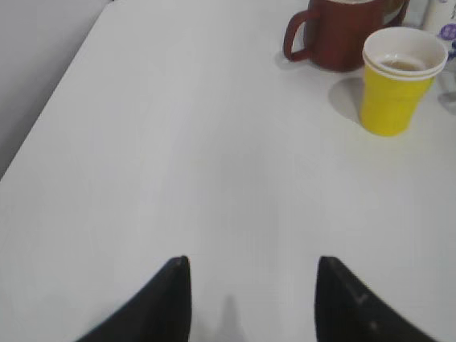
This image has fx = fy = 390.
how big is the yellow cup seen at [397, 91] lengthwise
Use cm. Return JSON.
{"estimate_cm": 9.9}
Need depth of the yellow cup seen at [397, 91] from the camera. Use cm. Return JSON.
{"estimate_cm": 35.1}
